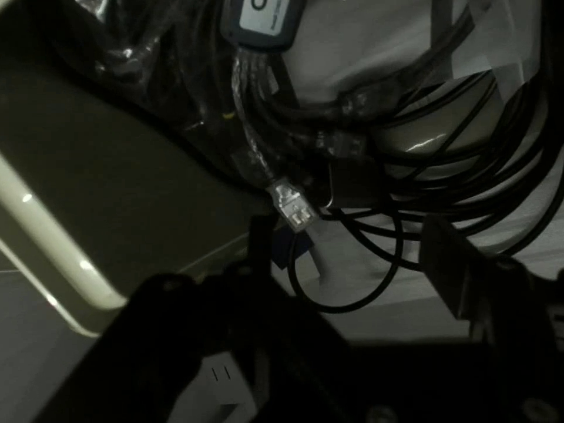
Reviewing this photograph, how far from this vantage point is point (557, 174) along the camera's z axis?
30.5 cm

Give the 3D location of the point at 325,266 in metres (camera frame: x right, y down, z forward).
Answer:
(0.042, 0.053, 0.411)

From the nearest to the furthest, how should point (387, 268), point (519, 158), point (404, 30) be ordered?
1. point (404, 30)
2. point (519, 158)
3. point (387, 268)

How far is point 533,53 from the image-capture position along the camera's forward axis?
0.872 ft

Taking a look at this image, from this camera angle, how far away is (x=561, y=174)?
0.997 feet

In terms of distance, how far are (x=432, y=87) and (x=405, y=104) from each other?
21 mm

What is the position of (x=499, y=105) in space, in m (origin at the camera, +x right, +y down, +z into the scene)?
(0.151, -0.074, 0.293)

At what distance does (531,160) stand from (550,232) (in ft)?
0.195

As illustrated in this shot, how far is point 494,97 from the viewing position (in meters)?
0.291

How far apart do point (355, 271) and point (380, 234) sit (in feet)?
0.192

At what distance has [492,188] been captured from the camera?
1.059ft

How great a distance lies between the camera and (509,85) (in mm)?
280

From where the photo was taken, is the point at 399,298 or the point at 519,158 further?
the point at 399,298

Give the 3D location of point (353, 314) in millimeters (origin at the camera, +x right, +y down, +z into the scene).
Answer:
(72, 102, 425)

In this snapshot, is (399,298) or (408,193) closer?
(408,193)

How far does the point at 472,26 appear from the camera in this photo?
25.7cm

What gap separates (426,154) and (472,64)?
0.071 meters

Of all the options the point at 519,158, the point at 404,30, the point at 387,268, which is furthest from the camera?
the point at 387,268

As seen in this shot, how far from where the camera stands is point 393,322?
0.415 m

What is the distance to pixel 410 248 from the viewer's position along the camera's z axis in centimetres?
36.6

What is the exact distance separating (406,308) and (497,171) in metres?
0.156

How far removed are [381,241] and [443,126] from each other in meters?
0.115
